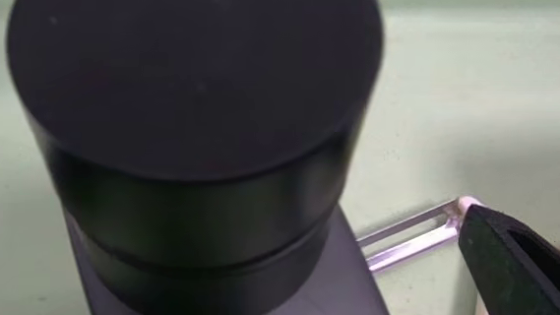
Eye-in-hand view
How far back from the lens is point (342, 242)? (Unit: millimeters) 83 mm
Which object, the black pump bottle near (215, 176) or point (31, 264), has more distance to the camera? Point (31, 264)
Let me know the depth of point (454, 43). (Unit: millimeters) 247 mm
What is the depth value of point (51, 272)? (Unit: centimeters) 18.0 cm
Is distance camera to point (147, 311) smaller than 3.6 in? Yes
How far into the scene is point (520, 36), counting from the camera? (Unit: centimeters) 25.2 cm
